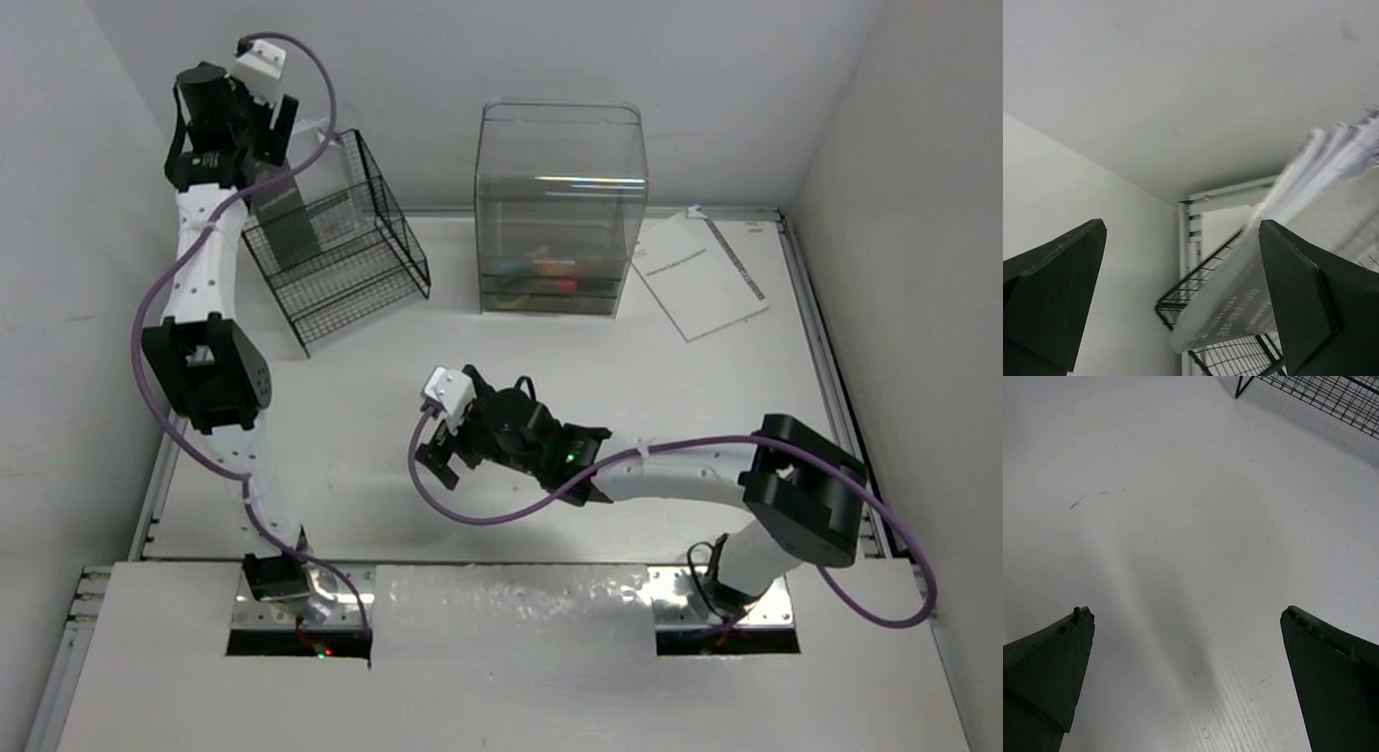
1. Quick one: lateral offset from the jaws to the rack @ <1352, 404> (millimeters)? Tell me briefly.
Maybe 231 mm to the right.
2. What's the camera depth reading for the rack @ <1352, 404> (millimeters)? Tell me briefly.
Somewhere near 411 mm.
